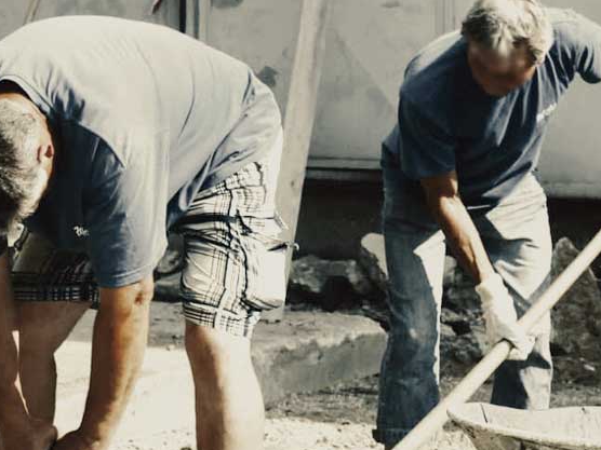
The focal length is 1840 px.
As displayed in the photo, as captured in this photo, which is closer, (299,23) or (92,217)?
(92,217)

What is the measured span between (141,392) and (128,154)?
2653 millimetres

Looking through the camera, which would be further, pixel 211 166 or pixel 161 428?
pixel 161 428

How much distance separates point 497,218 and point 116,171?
1.65m

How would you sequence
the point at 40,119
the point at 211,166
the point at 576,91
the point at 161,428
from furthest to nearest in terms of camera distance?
1. the point at 576,91
2. the point at 161,428
3. the point at 211,166
4. the point at 40,119

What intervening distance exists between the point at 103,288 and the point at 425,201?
4.66ft

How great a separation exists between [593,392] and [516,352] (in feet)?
7.91

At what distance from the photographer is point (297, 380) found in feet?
22.8

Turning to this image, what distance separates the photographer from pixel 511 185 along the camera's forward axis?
500 centimetres

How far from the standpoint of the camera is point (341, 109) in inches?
311

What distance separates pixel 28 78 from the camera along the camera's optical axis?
3.69 metres

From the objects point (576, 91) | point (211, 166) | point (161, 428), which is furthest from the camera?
point (576, 91)

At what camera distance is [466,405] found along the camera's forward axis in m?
4.13

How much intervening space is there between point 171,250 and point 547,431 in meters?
4.16

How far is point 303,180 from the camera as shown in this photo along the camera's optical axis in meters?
7.65

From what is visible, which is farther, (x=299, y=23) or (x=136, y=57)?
(x=299, y=23)

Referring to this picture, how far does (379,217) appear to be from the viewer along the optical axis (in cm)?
803

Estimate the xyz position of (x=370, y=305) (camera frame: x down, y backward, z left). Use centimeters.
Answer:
(34, -778, -30)

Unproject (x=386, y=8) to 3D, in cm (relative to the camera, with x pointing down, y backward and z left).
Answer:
(-92, -780, -36)

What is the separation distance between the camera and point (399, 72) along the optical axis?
781 centimetres

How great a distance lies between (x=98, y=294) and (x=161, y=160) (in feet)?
1.27

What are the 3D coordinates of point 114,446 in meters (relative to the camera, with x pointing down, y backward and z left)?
(0.72, -5.98, 0.61)

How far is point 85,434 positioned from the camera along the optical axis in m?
3.86
